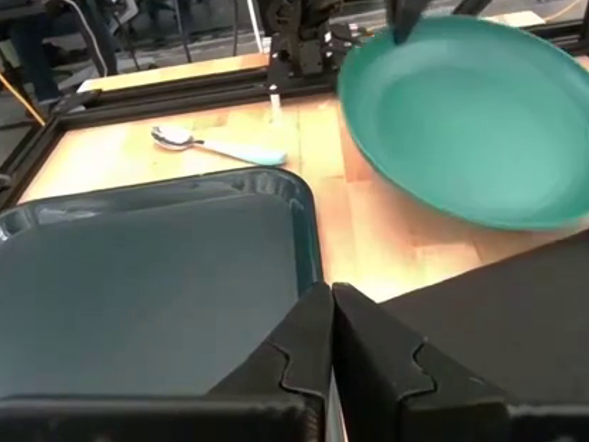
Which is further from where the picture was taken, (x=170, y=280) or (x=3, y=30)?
(x=3, y=30)

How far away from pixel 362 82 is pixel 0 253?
0.387m

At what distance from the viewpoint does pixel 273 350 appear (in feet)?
0.231

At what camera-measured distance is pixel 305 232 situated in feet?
1.304

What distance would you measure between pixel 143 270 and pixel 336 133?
26.4 centimetres

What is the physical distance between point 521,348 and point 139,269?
12.02 inches

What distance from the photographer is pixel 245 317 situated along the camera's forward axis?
0.345m

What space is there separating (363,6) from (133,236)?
609 millimetres

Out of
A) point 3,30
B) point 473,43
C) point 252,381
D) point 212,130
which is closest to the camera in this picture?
point 252,381

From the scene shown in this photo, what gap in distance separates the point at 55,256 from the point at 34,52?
85.18 inches

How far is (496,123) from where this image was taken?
410 mm

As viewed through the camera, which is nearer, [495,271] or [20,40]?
[495,271]

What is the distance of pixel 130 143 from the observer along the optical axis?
0.581 m

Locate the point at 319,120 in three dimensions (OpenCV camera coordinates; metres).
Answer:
(0.030, -0.121, 0.554)

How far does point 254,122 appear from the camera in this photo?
57.6cm

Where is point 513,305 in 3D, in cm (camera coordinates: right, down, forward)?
(15.2, 5.9, 31.7)

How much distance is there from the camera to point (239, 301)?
0.358 metres

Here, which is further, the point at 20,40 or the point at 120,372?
the point at 20,40

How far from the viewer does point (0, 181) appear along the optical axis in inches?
20.19

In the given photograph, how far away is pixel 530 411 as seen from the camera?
35 millimetres

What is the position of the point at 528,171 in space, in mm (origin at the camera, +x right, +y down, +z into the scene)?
(195, -41, 382)

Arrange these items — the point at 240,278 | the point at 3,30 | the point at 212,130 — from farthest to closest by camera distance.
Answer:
the point at 3,30
the point at 212,130
the point at 240,278

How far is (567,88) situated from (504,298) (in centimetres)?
22.3
